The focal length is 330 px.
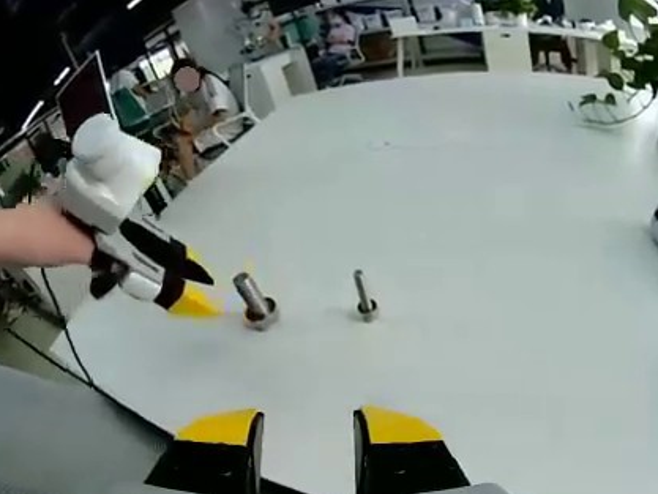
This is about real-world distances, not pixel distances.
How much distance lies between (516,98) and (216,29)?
547.5 centimetres

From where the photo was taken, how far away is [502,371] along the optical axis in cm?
24.1

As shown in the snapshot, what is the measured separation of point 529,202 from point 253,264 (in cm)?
39.1

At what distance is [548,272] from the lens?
30.2 centimetres

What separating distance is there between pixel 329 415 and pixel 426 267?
19.1 cm

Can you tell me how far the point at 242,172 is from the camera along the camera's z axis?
73.9 centimetres

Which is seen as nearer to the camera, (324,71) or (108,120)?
(108,120)

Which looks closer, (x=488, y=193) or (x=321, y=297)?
(x=321, y=297)

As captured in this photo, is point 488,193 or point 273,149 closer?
point 488,193

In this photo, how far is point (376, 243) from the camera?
0.414 metres

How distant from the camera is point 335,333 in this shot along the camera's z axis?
1.063 feet

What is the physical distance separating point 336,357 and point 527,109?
0.712 m

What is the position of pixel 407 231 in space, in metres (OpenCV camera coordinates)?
(0.100, -0.020, 0.416)

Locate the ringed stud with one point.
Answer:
(259, 302)

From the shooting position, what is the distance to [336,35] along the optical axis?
13.331 feet

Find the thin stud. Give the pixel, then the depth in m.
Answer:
[365, 302], 0.314 m

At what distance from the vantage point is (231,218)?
22.68 inches

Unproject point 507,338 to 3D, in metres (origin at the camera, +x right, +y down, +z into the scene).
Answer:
(0.163, 0.080, 0.264)

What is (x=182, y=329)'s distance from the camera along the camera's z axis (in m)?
0.387
